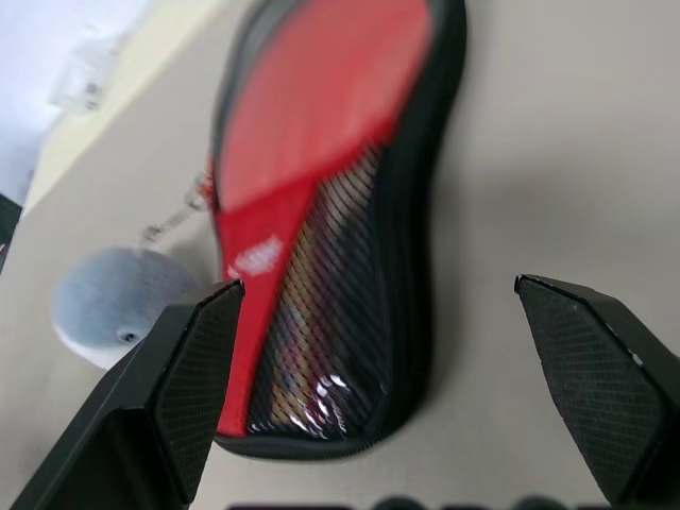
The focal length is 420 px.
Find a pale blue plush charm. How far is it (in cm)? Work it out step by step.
Pixel: (112, 298)
Edge pixels: (66, 344), (159, 254)
Size in pixels = sqrt((159 - 66)^2 + (344 - 254)^2) = 129 px
Physical size ≈ 6.7 cm
Depth = focal length * physical size / size in pixels = 420 * 6.7 / 129 = 21.8 cm
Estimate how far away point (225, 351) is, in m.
0.09
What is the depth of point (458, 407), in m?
0.13
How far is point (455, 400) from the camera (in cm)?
13.1
